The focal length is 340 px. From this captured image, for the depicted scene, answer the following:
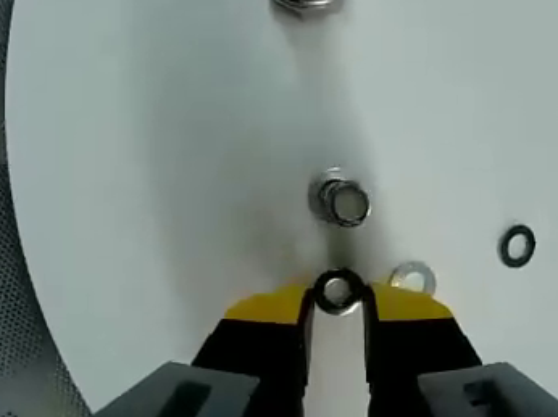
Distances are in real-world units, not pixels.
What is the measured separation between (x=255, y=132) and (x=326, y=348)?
3.90 inches

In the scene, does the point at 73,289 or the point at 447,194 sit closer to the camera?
the point at 447,194

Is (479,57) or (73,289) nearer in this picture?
(479,57)

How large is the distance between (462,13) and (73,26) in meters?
0.21

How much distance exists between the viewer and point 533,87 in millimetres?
123

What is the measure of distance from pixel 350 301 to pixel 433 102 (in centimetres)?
9.1

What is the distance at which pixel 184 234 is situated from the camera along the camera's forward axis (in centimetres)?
14.4

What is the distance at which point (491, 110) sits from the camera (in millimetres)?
126

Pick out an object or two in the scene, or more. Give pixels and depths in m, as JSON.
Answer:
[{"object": "small dark washer", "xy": [339, 292], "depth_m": 0.133}, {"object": "smaller stud", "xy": [345, 200], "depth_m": 0.133}]

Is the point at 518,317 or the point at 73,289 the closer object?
the point at 518,317

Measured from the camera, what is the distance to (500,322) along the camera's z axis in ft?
0.44

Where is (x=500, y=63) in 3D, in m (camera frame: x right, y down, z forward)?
(0.104, -0.064, 0.124)

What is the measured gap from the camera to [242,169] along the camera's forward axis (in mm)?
139

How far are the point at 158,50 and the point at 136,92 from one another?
0.073 ft

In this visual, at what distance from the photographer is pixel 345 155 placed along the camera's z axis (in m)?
0.14

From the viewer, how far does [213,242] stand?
143 mm

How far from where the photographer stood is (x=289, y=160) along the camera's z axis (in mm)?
137

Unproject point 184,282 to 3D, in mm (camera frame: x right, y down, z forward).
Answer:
(-42, 34, 146)
